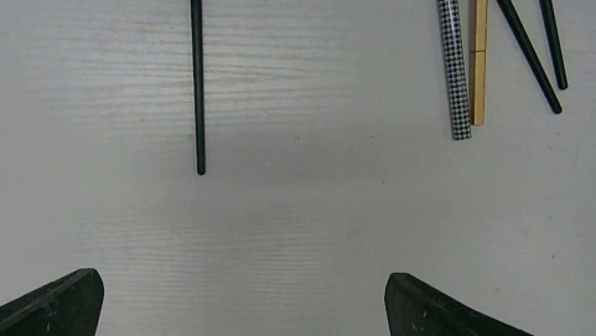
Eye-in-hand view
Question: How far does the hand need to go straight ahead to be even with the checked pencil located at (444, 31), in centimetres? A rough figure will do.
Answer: The checked pencil located at (444, 31): 16cm.

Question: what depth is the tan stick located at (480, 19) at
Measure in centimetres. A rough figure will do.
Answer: 26cm.

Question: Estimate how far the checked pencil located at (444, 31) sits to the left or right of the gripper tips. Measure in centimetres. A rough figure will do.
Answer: Close to 10cm right.

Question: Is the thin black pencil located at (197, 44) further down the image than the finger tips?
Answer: No.

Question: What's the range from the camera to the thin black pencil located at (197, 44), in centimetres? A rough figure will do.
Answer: That's 26cm.

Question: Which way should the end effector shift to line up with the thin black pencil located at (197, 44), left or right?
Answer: Left, no doubt.

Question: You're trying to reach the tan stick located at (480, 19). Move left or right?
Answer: right

